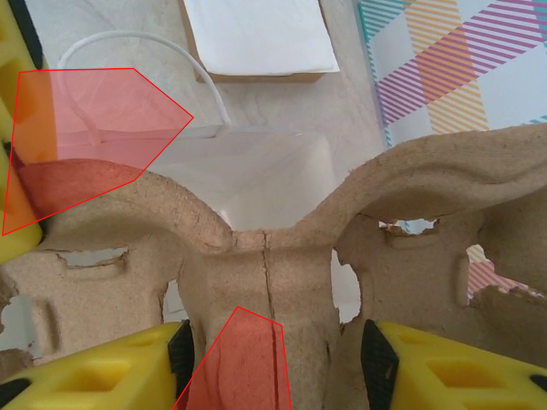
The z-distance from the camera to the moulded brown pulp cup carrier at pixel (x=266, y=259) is 7.9 cm.
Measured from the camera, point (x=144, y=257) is 11.0 cm away.
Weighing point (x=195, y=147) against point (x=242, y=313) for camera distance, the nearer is point (x=242, y=313).
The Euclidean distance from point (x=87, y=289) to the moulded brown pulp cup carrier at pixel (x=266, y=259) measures 6.6 cm.
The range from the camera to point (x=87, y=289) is 11.1 cm.
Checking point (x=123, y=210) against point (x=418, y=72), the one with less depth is point (x=123, y=210).
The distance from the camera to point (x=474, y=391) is 5.8 cm.
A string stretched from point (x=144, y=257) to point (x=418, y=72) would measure 61.5 cm.
